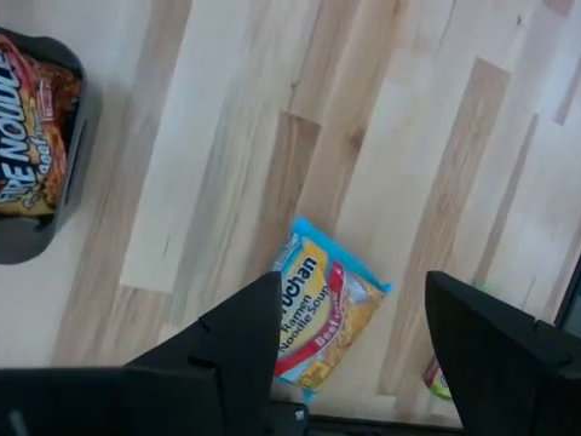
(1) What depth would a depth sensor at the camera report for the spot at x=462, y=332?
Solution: 8.0 centimeters
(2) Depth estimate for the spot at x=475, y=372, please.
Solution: 7.6 centimeters
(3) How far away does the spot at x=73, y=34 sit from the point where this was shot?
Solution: 30.7 centimeters
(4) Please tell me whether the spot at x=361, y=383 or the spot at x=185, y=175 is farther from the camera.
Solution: The spot at x=361, y=383
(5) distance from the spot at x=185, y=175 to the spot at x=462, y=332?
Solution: 29.6 centimeters
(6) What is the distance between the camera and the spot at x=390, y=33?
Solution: 35.8 centimeters
